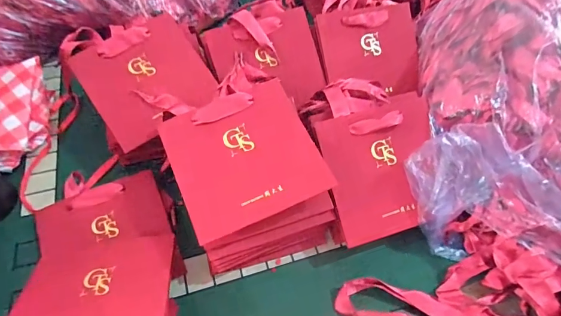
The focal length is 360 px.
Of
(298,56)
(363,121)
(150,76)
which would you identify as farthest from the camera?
(298,56)

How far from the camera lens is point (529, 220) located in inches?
13.73

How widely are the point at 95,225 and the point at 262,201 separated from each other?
21.7cm

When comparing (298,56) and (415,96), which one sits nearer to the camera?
(415,96)

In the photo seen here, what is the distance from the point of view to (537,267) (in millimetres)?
382

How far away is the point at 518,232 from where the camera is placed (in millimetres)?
357

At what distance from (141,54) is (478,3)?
43.0 centimetres

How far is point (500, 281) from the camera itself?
0.389 metres

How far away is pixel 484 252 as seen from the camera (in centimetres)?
40.6

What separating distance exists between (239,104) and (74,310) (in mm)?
249

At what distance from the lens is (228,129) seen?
0.373 metres

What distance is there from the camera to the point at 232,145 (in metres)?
0.367

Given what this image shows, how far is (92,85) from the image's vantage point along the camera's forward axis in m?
0.426

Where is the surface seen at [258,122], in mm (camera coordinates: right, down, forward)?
(-24, -37, 376)

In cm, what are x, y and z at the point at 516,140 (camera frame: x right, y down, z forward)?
(25.1, -1.8, 38.0)

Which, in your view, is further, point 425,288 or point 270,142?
point 425,288

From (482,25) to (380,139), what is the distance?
19.0 centimetres

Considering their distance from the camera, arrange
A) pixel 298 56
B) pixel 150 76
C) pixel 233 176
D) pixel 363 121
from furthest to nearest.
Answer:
pixel 298 56 → pixel 150 76 → pixel 363 121 → pixel 233 176

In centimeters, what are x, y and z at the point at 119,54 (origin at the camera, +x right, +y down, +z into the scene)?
(-19.9, -12.8, 44.2)

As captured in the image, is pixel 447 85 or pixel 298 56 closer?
pixel 447 85

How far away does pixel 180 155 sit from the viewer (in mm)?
357

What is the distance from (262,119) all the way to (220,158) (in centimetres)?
6.1

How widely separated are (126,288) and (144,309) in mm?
32
